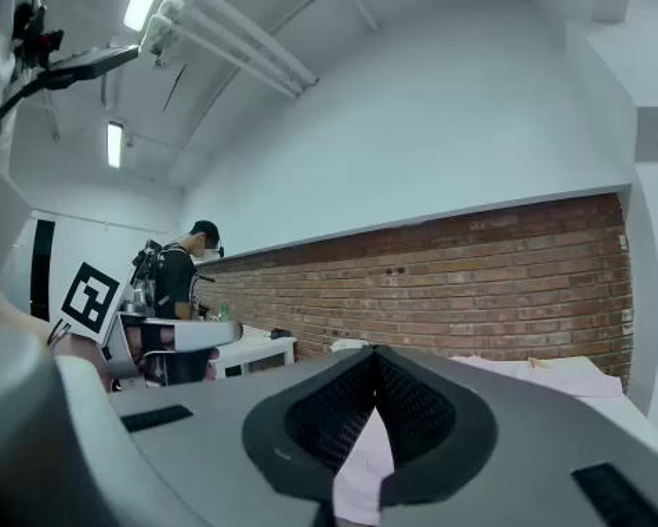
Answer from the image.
- How far off is the spot at column 278, row 248 from whoever took this picture in metres? Answer in JSON.
- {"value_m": 1.56}
- Is it the case that the spot at column 226, row 192 is closer to the camera than the spot at column 310, row 222? Answer in JSON.
- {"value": false}
- What's the depth of the spot at column 317, row 248 in this frame in metres? Answer in JSON.
- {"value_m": 1.41}
- Where along the depth axis is the spot at column 340, row 321, counting from the camera in metres? Answer in JSON.
- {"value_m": 1.24}
